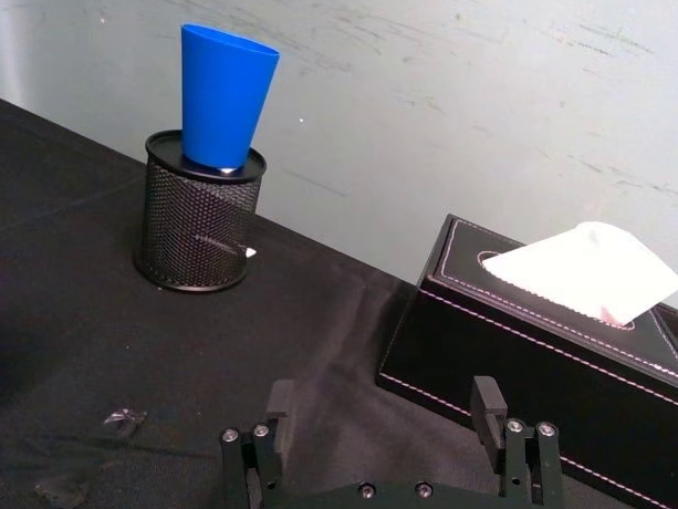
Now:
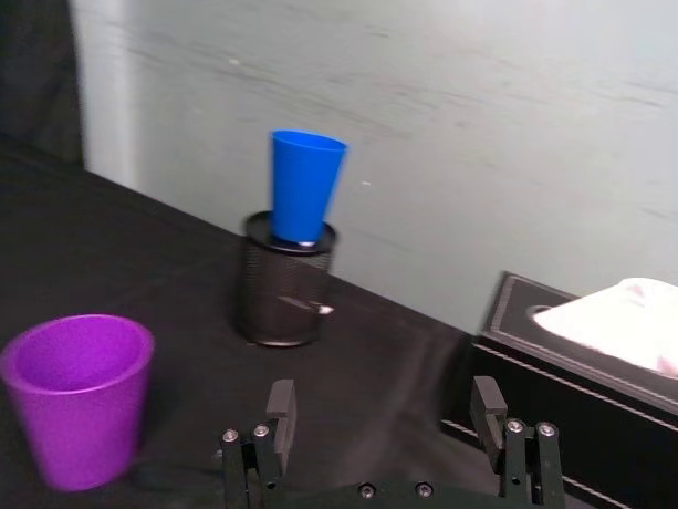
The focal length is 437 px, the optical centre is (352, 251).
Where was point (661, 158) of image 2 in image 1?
[603, 110]
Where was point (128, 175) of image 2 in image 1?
[14, 93]
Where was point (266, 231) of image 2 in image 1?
[177, 153]
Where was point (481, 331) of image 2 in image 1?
[429, 276]
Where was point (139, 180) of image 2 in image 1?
[27, 100]
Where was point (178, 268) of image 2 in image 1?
[69, 198]
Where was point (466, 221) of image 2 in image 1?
[405, 167]
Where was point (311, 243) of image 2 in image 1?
[235, 170]
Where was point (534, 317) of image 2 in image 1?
[482, 262]
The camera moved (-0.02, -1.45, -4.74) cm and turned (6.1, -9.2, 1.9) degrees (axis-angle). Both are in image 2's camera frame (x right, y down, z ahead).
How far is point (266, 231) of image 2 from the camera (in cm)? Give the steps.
In image 1: (177, 153)
Lens distortion: small
With the camera's turn undone = (177, 153) rotated by (-6.1, 9.2, -1.9) degrees = (254, 209)
Shift in y = 209 − 231 = -22 px
Pixels from centre = 209 − 251 = -42 px
Depth = (focal length × move down − pixels from centre × move ahead) / shift = (437 × (-1.45) − (-42) × (-4.74)) / (-22) = (-633.65 − 199.08) / (-22) = -832.73 / (-22) = 37.9 cm
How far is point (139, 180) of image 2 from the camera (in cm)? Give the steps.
In image 1: (27, 100)
Lens distortion: small
With the camera's turn undone = (27, 100) rotated by (-6.1, 9.2, -1.9) degrees = (129, 170)
Shift in x = 129 − 139 = -10 px
Pixels from centre = 129 − 352 = -223 px
Depth = (focal length × move right − pixels from centre × move ahead) / shift = (437 × (-0.02) − (-223) × (-4.74)) / (-10) = (-8.74 − 1057.02) / (-10) = -1065.76 / (-10) = 106.6 cm
